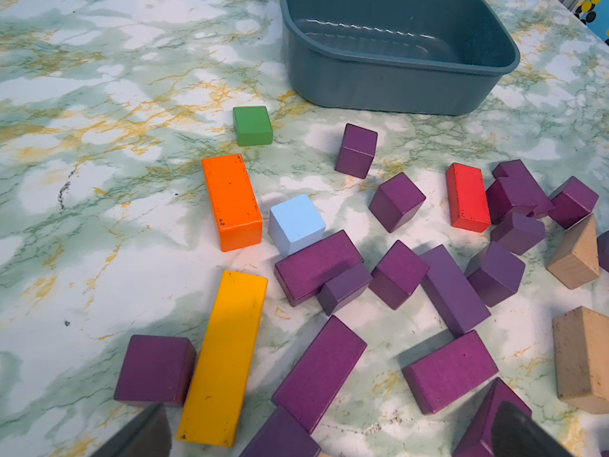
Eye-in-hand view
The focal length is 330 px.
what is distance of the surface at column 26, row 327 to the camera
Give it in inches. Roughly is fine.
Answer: 8in
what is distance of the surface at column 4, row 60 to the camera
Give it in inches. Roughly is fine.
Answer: 12in
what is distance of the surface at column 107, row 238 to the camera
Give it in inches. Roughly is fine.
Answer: 9in
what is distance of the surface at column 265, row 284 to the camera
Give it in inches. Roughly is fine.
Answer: 9in
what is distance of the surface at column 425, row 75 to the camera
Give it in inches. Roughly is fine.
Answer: 12in
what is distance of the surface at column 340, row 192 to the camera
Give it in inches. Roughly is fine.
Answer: 11in
